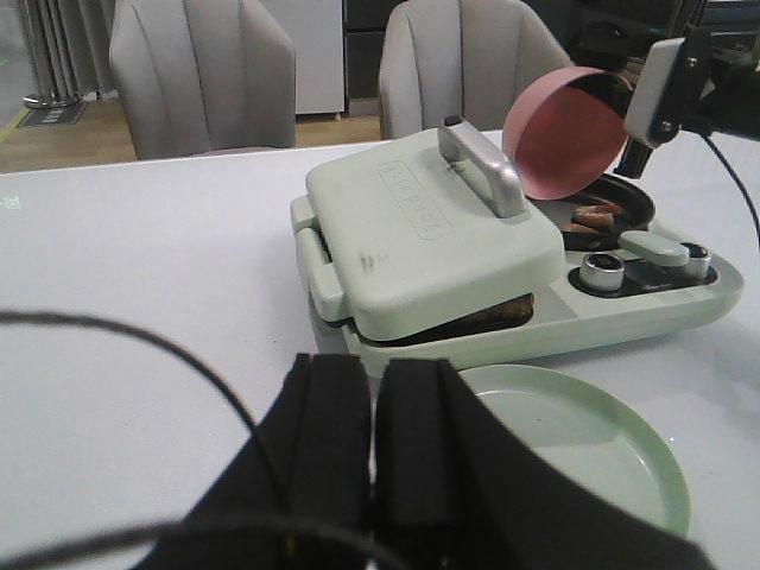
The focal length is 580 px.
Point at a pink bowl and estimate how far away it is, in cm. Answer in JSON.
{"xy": [563, 137], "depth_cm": 58.7}
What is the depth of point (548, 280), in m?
0.419
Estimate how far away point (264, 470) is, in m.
0.077
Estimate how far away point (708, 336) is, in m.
0.522
